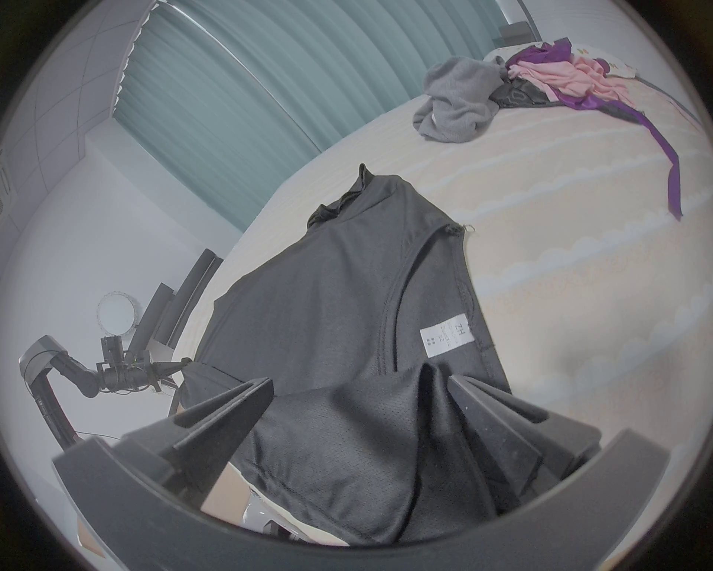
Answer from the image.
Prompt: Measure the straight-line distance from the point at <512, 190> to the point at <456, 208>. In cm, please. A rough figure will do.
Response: 6cm

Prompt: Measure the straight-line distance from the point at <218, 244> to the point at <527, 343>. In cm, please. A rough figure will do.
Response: 282cm

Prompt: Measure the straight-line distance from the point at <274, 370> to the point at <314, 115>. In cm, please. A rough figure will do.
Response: 167cm

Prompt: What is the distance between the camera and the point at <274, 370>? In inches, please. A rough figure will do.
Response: 8in

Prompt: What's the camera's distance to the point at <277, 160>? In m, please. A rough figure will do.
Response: 1.48m

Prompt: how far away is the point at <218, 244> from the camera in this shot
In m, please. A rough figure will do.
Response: 2.12m

